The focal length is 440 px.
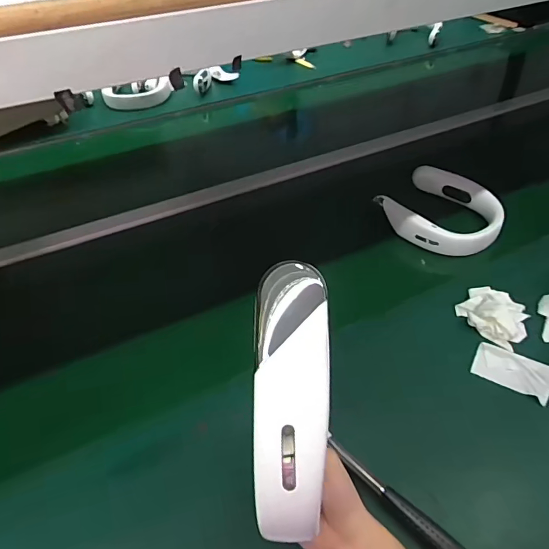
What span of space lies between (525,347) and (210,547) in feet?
1.479

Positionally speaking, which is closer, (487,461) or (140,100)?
(487,461)

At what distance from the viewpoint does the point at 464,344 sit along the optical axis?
59.9 cm

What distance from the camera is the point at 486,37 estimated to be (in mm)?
1434

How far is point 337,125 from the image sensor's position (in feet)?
4.793

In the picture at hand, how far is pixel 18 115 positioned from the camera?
107.0 centimetres

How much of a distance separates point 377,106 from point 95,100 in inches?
33.39

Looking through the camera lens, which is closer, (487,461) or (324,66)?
(487,461)

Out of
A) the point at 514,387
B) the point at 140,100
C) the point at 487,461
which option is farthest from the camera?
the point at 140,100

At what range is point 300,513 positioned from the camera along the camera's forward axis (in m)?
0.297

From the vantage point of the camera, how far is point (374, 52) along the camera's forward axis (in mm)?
1420

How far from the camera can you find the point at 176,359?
0.753m

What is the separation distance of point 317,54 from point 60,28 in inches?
51.89

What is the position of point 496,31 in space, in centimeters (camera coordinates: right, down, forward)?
(76.6, -83.6, 143.7)

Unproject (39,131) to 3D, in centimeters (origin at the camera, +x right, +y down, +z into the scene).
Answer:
(-60.5, -37.0, 111.9)

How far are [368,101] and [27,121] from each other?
38.18 inches

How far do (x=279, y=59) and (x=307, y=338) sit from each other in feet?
4.314

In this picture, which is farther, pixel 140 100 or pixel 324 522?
pixel 140 100

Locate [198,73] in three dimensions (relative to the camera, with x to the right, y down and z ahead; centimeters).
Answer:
(-21.1, -56.4, 119.6)

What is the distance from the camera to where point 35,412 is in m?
0.679

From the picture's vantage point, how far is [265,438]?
29.9 centimetres

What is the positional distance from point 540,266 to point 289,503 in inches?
27.19

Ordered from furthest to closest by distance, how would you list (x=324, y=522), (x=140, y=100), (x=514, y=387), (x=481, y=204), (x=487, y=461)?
(x=140, y=100), (x=481, y=204), (x=487, y=461), (x=514, y=387), (x=324, y=522)
